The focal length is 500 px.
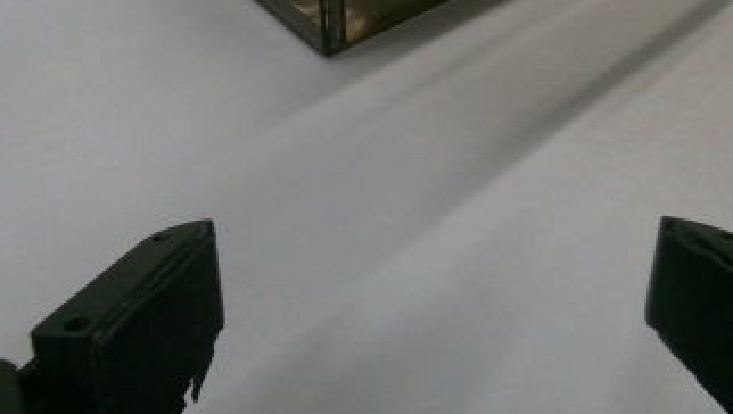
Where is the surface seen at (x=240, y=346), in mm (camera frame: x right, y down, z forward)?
(-34, 38, 134)

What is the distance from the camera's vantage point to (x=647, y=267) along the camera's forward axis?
150 millimetres

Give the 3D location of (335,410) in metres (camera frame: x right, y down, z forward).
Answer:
(-0.008, 0.052, 0.125)

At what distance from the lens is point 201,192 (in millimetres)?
165

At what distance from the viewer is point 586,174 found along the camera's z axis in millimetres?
172

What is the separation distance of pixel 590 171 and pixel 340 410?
118 mm

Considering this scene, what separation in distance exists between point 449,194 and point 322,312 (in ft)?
0.19

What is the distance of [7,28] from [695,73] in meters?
0.29

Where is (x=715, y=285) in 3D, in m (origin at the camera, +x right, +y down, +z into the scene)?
(0.049, 0.011, 0.068)

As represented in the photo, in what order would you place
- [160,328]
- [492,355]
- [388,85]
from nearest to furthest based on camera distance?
[160,328]
[492,355]
[388,85]

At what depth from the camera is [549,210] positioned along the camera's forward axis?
0.16 metres

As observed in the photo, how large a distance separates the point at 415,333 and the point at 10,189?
13.9 centimetres

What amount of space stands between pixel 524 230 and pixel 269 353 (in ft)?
0.28

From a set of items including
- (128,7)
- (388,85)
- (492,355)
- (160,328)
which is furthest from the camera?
(128,7)

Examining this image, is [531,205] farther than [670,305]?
Yes

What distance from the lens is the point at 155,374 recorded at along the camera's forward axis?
74mm

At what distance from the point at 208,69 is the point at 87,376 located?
16.2cm

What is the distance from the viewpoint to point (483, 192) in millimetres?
166

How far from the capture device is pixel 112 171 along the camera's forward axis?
0.556 feet

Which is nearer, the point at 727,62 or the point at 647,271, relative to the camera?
the point at 647,271

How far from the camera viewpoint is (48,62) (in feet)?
0.66

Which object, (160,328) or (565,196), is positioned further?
(565,196)

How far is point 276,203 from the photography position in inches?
6.39
